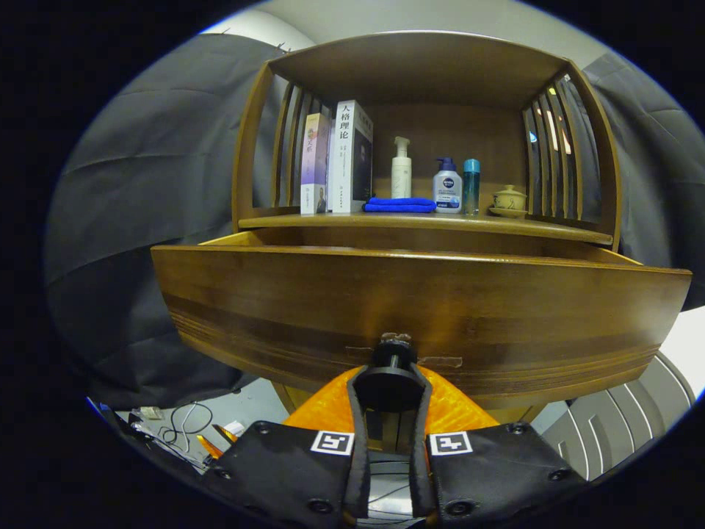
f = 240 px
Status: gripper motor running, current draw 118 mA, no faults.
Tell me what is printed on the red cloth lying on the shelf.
The cloth is blue, not red.
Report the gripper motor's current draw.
118 mA
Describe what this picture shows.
A gripper is at the front of an open wooden drawer, beneath a shelf holding books, bottles, a folded cloth and a lidded cup.
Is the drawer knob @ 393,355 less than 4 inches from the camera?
no
